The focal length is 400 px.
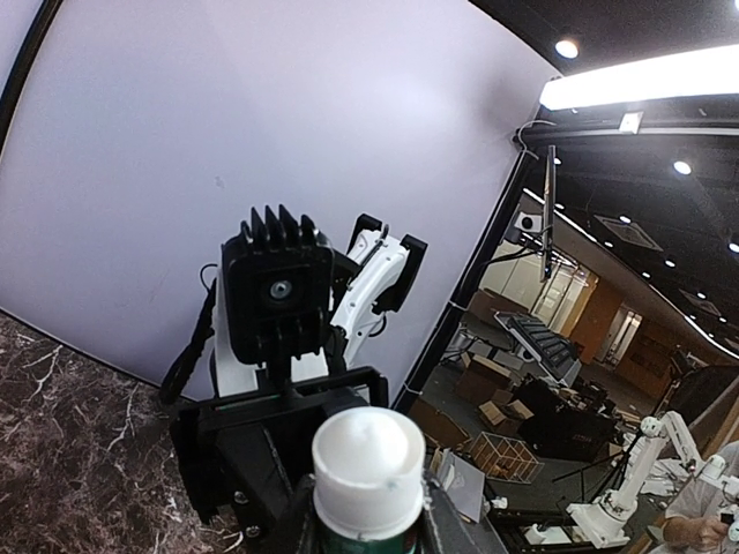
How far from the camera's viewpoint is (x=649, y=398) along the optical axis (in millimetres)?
4491

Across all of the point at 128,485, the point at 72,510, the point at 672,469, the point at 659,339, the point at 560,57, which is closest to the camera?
the point at 72,510

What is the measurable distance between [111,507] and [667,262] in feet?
19.989

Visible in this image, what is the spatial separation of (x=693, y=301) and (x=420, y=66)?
5.965m

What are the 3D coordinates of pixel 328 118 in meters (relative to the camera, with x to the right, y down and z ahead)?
(-0.055, -0.284, 0.662)

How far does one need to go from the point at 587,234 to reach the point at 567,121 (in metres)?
5.016

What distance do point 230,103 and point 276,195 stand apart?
18.8cm

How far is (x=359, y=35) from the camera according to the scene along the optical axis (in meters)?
0.627

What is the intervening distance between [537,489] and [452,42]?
9.667 feet

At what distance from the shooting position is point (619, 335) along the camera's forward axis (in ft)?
15.275

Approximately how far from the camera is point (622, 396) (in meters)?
4.384

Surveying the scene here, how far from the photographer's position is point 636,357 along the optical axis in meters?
4.657

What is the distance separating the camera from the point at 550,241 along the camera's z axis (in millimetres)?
592

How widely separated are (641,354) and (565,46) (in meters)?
4.575

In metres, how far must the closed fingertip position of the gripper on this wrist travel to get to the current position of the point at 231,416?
0.079

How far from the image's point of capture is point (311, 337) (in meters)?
0.149

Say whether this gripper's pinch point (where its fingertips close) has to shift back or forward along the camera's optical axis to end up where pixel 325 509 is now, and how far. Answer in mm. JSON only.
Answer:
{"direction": "back", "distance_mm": 22}

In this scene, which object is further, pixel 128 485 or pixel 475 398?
pixel 475 398

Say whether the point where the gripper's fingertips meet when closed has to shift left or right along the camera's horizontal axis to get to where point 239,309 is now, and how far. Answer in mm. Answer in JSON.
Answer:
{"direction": "left", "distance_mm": 42}

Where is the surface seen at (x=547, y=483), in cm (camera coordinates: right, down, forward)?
(148.6, 161.0, 260.8)

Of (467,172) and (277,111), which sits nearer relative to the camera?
(277,111)

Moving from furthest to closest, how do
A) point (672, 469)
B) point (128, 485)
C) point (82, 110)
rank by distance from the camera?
point (672, 469) > point (82, 110) > point (128, 485)

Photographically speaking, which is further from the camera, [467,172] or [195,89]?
[467,172]

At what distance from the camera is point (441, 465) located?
0.818 meters

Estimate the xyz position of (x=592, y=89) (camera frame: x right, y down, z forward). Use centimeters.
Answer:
(34.2, -27.8, 46.6)

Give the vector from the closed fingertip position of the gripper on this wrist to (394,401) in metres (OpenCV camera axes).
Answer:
(0.073, 0.211, 0.742)

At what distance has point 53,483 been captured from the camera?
1.147ft
